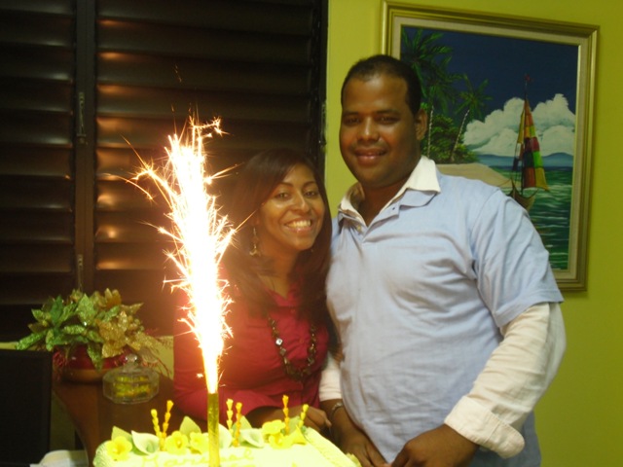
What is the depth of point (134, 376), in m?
1.900
